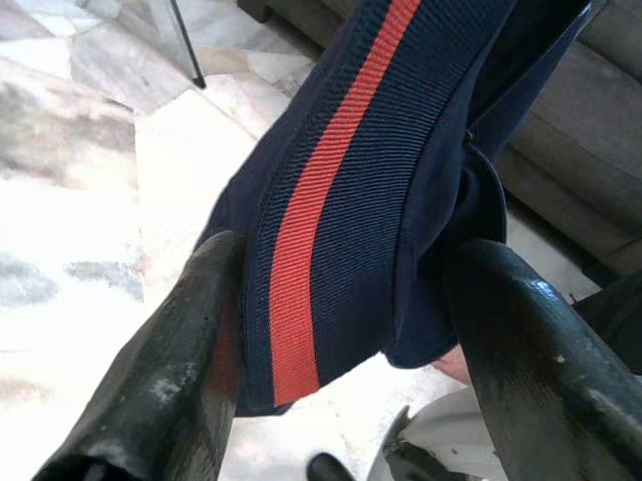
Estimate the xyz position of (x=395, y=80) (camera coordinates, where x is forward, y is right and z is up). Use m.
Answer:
(0.070, 0.013, 0.028)

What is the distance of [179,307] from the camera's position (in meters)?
0.065

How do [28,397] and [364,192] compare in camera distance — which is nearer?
[364,192]

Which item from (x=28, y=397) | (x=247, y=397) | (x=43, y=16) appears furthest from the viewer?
(x=43, y=16)

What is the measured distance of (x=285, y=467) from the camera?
0.661 m

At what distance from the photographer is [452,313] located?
0.309 ft

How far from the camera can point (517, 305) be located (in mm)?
70

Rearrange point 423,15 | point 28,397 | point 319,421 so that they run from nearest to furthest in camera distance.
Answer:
point 423,15 → point 28,397 → point 319,421

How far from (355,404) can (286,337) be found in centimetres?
75.0

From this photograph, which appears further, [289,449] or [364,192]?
[289,449]

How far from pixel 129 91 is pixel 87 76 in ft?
0.331

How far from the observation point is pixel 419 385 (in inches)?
33.50

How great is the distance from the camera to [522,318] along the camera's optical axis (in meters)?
0.067

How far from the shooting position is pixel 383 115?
7.3cm

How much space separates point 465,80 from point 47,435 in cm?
72.4

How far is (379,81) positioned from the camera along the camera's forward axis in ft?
0.227

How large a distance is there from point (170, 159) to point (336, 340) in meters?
0.942

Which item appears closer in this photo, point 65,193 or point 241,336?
point 241,336

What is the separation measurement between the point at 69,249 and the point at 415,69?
816 mm

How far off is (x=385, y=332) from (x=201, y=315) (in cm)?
5.2

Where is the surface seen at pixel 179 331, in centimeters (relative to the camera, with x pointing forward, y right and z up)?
(6.0, -2.1, -1.4)

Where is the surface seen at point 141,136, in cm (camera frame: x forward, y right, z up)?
(94.3, -42.3, 24.8)

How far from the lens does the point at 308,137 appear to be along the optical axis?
0.070 meters
